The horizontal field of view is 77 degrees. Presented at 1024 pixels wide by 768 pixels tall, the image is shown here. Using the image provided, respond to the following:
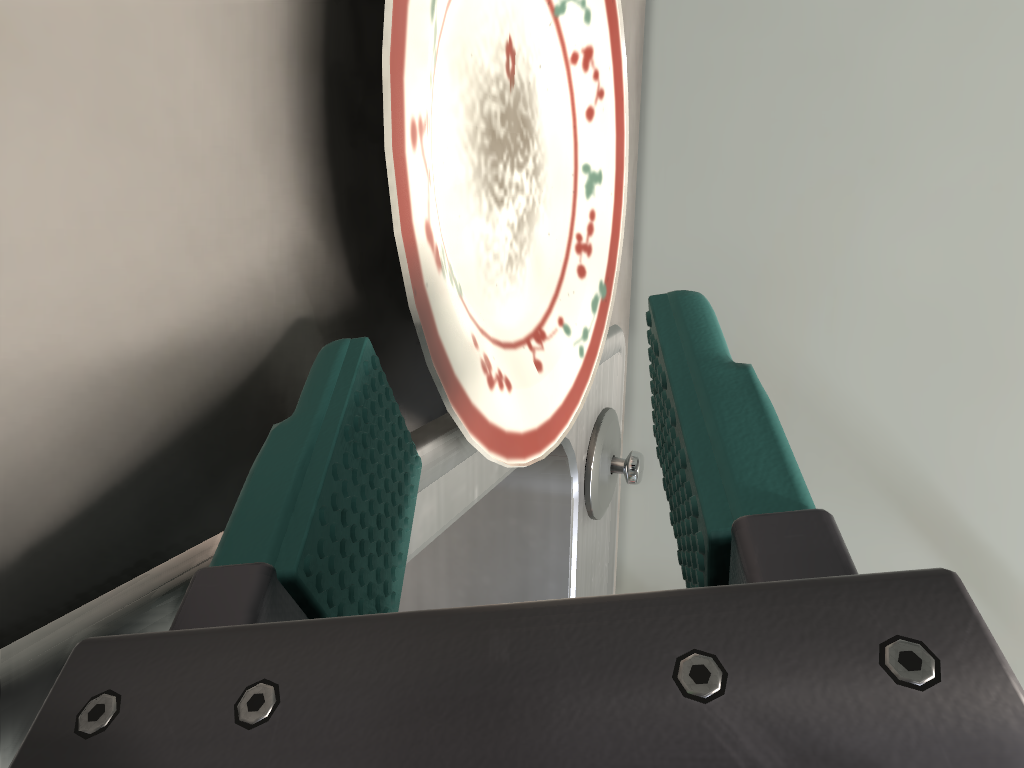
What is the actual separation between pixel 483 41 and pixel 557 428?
0.132m

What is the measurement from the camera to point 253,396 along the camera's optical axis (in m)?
0.126

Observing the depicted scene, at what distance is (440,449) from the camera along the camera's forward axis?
19.3 centimetres

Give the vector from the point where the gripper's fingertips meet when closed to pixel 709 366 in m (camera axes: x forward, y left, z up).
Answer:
(-0.034, -0.028, 0.004)

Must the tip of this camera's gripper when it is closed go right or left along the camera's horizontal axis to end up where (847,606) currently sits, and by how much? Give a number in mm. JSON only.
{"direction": "right", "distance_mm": 30}

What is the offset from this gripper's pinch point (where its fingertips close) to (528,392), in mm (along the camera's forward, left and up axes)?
(89, -4, -2)

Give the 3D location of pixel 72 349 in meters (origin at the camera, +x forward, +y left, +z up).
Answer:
(0.093, 0.064, 0.005)

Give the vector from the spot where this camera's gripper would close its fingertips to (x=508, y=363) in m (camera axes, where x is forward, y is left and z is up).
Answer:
(0.081, 0.003, 0.008)

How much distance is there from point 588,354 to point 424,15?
0.162 metres

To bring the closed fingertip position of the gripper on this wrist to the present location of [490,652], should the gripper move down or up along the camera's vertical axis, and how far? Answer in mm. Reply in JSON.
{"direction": "down", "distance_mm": 26}

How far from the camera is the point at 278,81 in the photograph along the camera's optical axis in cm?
12.4

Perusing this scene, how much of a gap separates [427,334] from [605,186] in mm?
170

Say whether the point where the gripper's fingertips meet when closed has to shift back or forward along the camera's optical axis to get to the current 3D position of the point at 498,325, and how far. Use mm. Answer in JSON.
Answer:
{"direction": "forward", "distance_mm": 85}

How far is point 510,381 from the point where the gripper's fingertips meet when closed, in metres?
0.077

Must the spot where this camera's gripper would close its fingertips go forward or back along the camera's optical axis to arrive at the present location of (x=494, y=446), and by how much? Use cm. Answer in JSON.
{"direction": "forward", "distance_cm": 5.5}

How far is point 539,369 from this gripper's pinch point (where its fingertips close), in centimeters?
10.4

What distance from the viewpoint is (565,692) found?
59mm

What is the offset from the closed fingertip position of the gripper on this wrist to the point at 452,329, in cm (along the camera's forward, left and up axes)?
(3.1, 1.7, 1.5)

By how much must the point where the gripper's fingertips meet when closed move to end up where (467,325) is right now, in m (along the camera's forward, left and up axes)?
(0.049, 0.015, 0.017)

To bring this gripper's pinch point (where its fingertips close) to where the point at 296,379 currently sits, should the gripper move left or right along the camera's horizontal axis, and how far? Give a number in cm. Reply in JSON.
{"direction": "left", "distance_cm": 4.8}
